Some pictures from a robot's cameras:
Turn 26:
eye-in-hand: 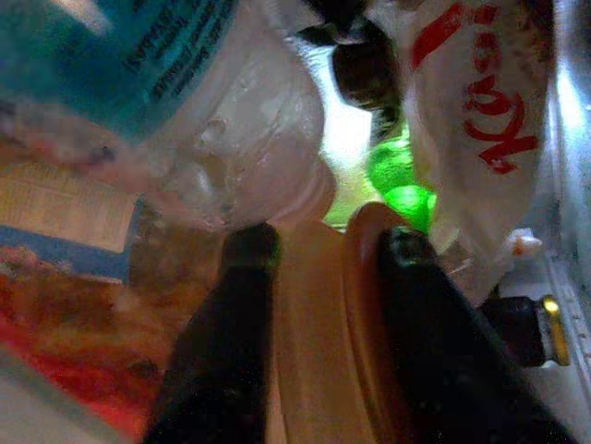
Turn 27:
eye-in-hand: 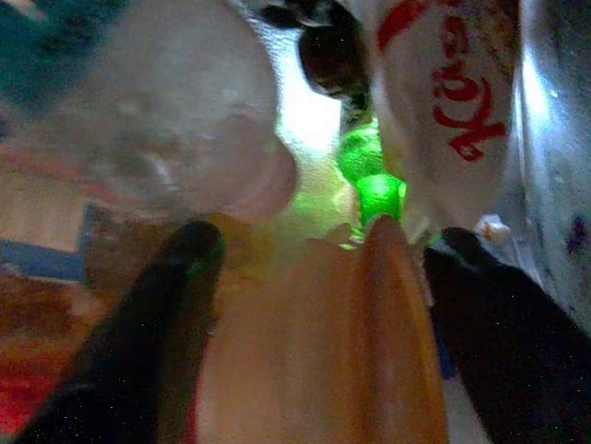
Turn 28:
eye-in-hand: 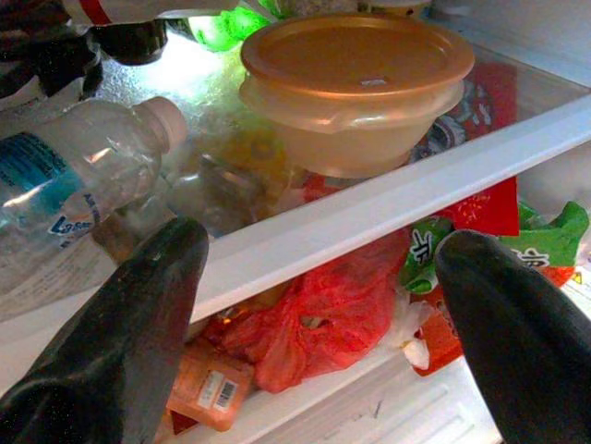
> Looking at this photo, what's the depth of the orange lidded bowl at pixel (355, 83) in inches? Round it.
approx. 7 in
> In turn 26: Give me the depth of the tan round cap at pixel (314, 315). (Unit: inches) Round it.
approx. 3 in
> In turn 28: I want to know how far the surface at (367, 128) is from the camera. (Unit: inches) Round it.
approx. 7 in
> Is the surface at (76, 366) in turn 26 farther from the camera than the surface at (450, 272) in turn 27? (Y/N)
Y
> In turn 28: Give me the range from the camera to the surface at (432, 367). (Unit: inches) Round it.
approx. 14 in
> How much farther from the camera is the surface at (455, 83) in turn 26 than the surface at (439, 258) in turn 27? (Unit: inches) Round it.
5 in
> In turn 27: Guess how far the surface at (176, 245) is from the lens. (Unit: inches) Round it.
approx. 3 in
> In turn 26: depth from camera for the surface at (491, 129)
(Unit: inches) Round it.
approx. 9 in
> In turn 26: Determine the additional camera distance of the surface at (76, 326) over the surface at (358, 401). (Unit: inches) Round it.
approx. 4 in
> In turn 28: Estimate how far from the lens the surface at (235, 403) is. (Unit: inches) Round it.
approx. 12 in
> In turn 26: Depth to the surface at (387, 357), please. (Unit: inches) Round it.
approx. 3 in
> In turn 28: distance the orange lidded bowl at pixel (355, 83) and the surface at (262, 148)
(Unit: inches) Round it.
approx. 6 in
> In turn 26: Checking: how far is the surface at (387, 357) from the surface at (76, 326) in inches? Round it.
approx. 7 in
